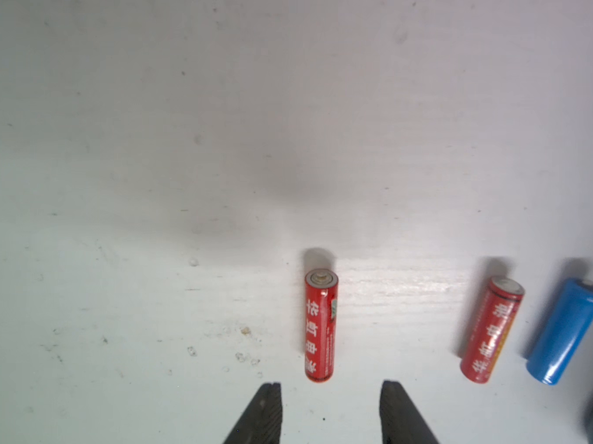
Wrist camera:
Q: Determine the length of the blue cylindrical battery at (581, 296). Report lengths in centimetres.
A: 4.9
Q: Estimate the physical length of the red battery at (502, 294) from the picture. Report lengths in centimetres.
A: 4.8
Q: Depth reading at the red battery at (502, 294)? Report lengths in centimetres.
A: 11.8
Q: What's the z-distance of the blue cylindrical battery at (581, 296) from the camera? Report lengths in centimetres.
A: 12.1
